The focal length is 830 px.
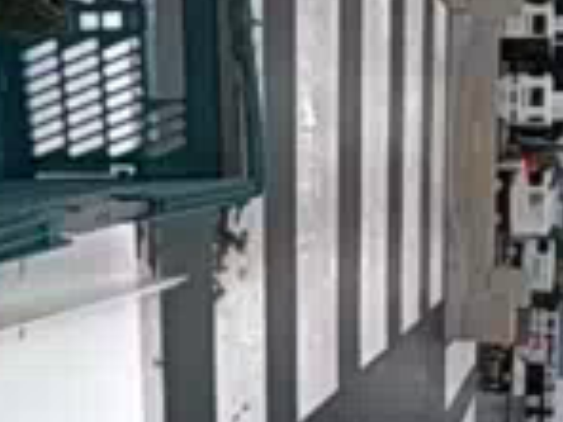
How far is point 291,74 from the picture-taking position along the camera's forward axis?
3.135 metres

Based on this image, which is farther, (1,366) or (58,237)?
(1,366)

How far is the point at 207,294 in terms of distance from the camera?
8.216 feet

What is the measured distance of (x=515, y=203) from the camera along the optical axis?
9.058 m

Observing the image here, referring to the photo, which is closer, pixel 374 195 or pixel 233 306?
pixel 233 306

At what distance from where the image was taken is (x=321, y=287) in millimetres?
3548

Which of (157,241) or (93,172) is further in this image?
(157,241)

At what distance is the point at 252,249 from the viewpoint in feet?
9.281

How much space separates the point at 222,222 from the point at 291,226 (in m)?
0.590

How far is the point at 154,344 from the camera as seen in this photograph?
7.256 ft

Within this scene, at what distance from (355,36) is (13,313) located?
11.759ft

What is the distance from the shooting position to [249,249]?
2.806 metres

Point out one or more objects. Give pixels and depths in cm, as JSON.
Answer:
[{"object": "crate", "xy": [5, 222], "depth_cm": 28.6}]

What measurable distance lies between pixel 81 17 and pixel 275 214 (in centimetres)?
253.4

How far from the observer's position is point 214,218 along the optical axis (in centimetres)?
255.8

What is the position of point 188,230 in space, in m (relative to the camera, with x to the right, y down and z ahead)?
(-0.257, 0.058, 2.396)

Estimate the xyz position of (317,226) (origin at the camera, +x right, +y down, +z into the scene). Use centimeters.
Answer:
(15.7, 6.6, 345.1)

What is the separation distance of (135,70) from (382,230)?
4090 millimetres
